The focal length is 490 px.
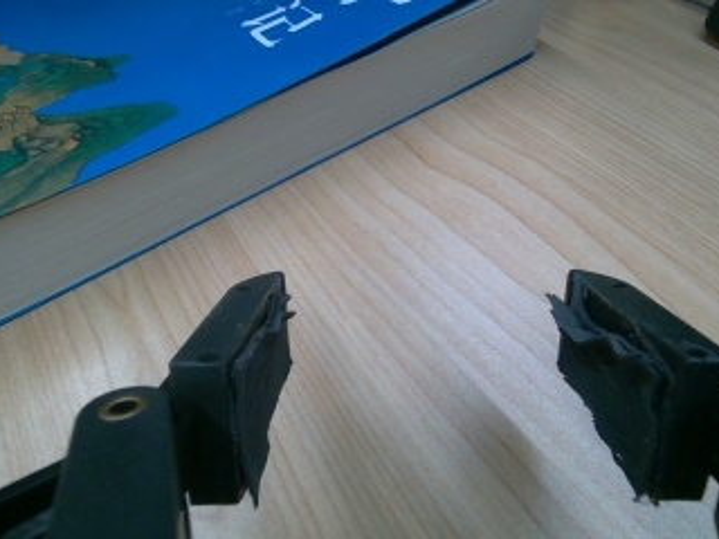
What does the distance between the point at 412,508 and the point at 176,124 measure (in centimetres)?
11.8

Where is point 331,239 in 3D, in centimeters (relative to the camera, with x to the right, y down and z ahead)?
(-0.9, -1.0, 15.6)

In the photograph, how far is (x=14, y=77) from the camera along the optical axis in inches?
6.27

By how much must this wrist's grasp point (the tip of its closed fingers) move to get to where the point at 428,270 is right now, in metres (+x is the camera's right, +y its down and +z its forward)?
(0.006, -0.006, 0.035)

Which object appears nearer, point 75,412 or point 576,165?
point 75,412

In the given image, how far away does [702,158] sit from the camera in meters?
0.168

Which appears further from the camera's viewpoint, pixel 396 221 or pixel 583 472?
pixel 396 221

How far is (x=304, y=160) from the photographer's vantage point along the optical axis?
170 millimetres

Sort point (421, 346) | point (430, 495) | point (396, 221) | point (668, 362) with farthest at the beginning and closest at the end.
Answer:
1. point (396, 221)
2. point (421, 346)
3. point (430, 495)
4. point (668, 362)

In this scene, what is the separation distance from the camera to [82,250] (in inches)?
5.62

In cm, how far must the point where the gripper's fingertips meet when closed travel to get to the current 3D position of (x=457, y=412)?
3.3

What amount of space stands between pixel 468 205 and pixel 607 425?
95 mm

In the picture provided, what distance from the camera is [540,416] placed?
0.392ft

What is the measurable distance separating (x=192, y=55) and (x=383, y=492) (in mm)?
143

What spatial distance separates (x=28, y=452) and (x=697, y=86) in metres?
0.258

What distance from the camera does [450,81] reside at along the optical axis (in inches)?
7.39

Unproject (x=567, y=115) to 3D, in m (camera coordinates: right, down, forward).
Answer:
(0.081, -0.060, 0.185)

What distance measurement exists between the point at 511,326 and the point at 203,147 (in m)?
0.101

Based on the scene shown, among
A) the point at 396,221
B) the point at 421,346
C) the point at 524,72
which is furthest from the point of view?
the point at 524,72

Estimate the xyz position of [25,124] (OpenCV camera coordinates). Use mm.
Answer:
(-95, -42, 144)

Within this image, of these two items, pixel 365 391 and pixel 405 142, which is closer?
pixel 365 391

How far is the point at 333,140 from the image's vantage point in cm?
17.2

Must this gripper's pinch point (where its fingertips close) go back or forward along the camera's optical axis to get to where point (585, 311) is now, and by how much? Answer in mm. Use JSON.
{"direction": "back", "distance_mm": 25}

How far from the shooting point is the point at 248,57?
0.156 m

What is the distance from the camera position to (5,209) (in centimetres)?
12.4

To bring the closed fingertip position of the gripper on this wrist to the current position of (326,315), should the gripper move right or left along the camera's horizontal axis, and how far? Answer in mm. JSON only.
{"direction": "left", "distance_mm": 23}

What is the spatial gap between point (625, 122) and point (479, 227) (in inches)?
3.17
